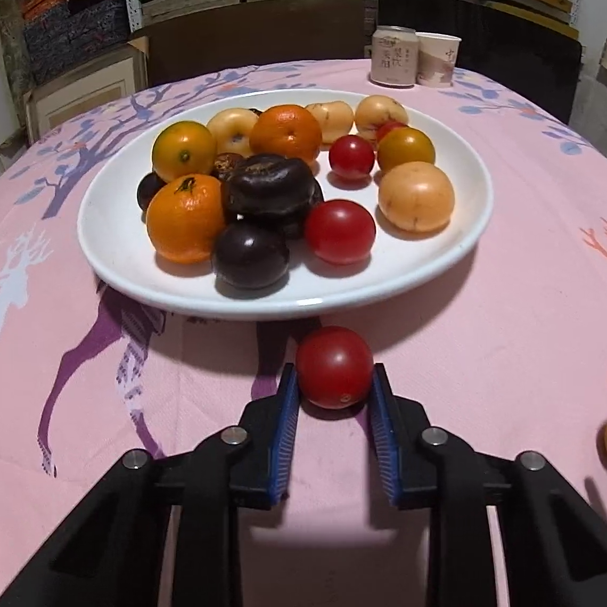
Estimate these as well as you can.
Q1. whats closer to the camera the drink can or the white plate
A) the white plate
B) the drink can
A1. A) the white plate

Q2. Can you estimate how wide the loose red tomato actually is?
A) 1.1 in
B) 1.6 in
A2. A) 1.1 in

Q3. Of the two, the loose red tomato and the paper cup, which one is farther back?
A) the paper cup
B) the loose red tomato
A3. A) the paper cup

